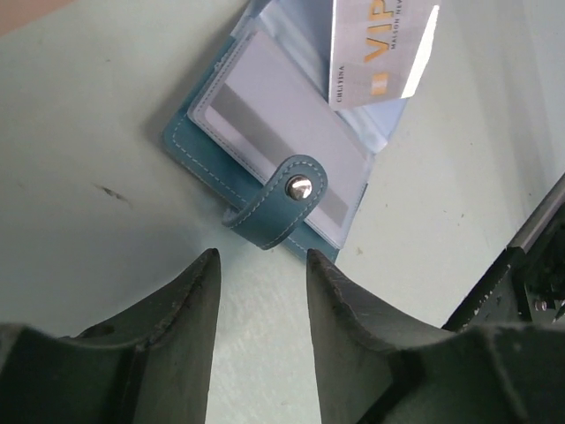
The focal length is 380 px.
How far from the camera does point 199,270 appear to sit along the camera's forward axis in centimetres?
11.6

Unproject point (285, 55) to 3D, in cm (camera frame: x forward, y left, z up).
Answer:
(17.0, -0.1, 7.0)

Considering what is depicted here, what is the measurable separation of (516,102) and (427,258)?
0.203 metres

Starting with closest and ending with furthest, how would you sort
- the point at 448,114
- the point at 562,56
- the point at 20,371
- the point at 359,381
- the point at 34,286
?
the point at 20,371 < the point at 359,381 < the point at 34,286 < the point at 448,114 < the point at 562,56

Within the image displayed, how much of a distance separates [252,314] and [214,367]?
0.027 meters

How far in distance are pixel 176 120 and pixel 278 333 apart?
0.105 meters

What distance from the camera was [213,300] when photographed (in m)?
0.125

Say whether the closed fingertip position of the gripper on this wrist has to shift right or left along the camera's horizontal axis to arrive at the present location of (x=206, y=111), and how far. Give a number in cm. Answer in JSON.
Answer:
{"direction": "left", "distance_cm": 2.1}

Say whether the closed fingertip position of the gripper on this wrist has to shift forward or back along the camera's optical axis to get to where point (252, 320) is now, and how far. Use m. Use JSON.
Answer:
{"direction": "forward", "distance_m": 0.019}

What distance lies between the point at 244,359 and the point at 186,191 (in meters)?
0.077

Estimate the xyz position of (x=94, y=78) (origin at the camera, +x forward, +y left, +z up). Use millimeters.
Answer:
(131, 66, 47)

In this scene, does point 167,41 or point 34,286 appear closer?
point 34,286

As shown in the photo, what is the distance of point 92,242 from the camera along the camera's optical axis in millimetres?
128

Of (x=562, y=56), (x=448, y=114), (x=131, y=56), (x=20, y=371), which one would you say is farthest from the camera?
(x=562, y=56)

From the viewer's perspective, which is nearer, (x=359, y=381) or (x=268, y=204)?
(x=359, y=381)

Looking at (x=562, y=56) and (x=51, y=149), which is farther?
(x=562, y=56)

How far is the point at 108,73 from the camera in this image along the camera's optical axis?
0.133 m

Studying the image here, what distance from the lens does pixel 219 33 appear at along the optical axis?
0.534ft

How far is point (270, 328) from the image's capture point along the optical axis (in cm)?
17.4

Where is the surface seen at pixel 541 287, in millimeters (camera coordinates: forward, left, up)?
(348, -232, -68)

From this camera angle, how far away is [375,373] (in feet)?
0.181

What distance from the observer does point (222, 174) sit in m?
0.149

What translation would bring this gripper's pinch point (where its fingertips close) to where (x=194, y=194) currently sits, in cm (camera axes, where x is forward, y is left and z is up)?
(0.3, 2.8, 2.5)

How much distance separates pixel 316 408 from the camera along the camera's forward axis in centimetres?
19.0

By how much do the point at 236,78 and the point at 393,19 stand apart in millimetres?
80

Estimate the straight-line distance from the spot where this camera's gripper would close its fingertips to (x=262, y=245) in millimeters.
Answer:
6
